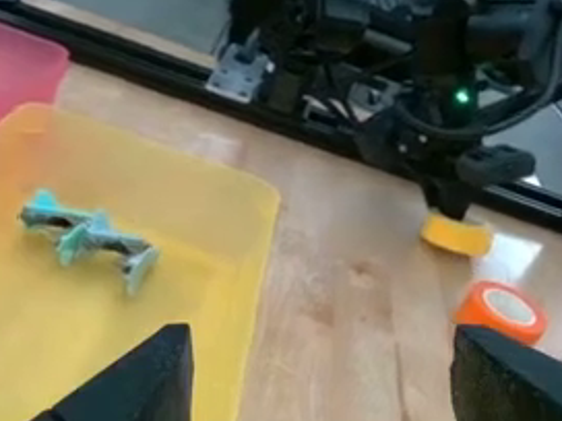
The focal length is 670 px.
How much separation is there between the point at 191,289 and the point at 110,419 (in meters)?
0.375

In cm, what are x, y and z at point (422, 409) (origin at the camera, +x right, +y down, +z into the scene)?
(8.8, 12.5, 41.9)

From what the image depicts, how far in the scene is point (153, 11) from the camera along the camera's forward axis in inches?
140.06

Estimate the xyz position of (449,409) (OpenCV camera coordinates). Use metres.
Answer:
(0.107, 0.128, 0.428)

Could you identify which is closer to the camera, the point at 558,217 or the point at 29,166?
the point at 29,166

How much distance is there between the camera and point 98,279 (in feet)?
1.375

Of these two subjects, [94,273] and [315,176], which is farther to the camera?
[315,176]

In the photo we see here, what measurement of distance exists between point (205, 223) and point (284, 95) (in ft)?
0.947

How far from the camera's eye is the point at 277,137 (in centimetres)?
71.2

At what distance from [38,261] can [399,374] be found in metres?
0.245

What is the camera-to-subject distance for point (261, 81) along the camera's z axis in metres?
0.755

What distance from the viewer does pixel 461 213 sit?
617mm

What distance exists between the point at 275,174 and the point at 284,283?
173 millimetres

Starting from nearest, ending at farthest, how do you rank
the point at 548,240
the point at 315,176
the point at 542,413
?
the point at 542,413
the point at 315,176
the point at 548,240

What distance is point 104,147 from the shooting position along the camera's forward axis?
18.15 inches

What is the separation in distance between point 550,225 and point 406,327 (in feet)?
1.117

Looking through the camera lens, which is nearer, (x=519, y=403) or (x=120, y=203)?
(x=519, y=403)

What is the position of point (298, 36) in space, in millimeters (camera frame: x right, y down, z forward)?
(17, -177, 686)

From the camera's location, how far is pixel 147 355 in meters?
0.091

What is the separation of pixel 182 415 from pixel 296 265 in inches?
16.59

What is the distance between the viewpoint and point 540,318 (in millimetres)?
517

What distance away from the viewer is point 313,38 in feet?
2.226

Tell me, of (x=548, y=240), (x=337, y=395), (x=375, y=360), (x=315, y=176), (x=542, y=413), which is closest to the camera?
(x=542, y=413)
